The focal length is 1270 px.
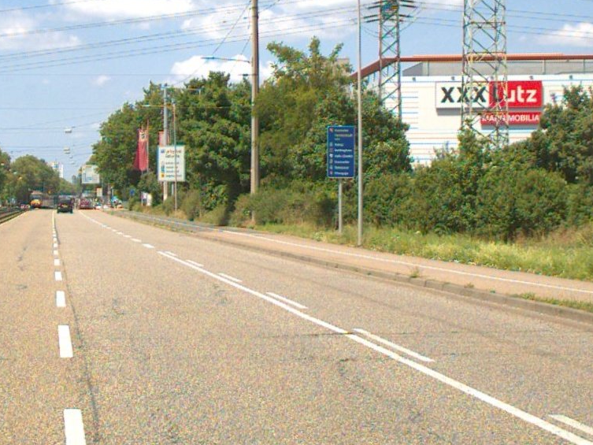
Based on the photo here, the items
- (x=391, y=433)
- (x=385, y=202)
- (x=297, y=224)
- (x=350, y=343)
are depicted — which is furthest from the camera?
(x=297, y=224)

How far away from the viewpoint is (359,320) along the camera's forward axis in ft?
53.8

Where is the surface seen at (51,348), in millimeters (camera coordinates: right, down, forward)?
(-2493, 1230, 12832)

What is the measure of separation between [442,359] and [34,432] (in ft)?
17.3

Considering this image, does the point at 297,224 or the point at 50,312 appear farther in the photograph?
the point at 297,224

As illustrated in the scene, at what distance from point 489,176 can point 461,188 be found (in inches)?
57.9

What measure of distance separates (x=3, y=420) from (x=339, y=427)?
92.1 inches

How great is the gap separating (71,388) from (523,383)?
3.79m

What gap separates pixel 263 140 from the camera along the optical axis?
62051 mm

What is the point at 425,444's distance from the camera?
816 centimetres

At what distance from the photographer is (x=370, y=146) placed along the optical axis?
166 feet

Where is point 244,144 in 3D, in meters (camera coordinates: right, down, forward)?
(-2.76, -3.94, 67.67)

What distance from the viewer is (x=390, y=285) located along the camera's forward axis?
23.3 meters

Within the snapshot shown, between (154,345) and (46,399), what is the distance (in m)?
3.77

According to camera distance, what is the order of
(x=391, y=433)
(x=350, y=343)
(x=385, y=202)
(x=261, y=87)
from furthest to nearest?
(x=261, y=87), (x=385, y=202), (x=350, y=343), (x=391, y=433)

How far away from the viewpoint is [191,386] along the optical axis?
10482 mm

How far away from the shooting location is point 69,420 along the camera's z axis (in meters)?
8.76

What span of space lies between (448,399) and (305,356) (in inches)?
110

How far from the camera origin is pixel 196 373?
11.3 metres

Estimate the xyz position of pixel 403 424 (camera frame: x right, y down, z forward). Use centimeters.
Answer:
(74, 134, 899)

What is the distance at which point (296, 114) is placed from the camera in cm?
6177

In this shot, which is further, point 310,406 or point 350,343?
point 350,343

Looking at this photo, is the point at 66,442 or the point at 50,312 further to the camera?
the point at 50,312
